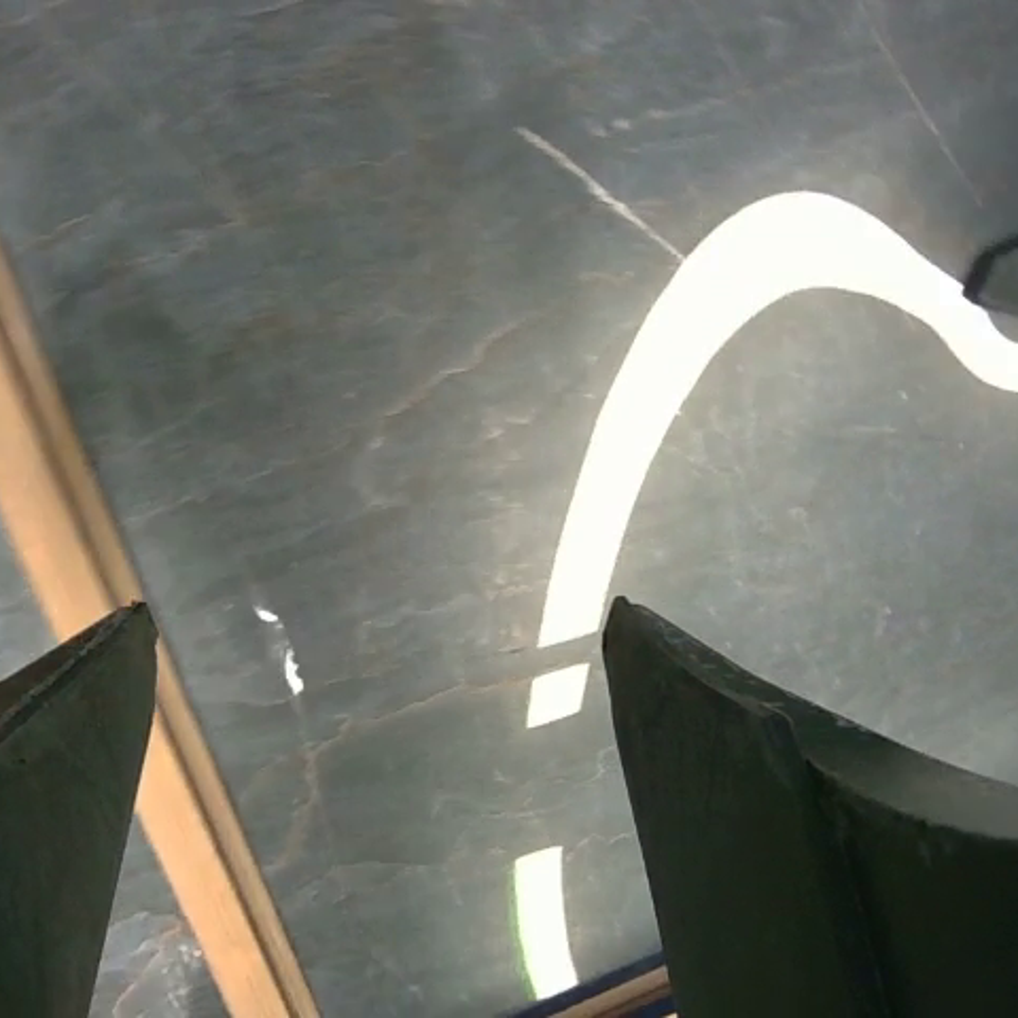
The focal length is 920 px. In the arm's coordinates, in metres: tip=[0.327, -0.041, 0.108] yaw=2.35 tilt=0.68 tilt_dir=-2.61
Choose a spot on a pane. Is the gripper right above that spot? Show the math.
Pane: at (357, 206)
Going straight down, the gripper lands at: (314, 501)
Error right in the picture ≈ 0.012 m
Error up in the picture ≈ 0.075 m
Picture right, in the arm's axes = (cos(yaw), sin(yaw)) = (cos(2.35), sin(2.35)) = (-0.703, 0.711)
Picture up, in the arm's axes = (-sin(yaw), cos(yaw)) = (-0.711, -0.703)
Move = error right · picture right + error up · picture up = 0.012 · (-0.703, 0.711) + 0.075 · (-0.711, -0.703) = (-0.062, -0.044) m
New position = tip + move = (0.327, -0.041) + (-0.062, -0.044) = (0.265, -0.085) m
Distance to move = √((-0.062)² + (-0.044)²) = 0.076 m
Lined up (within 0.02 m)? 0.076 ≥ 0.02, so no
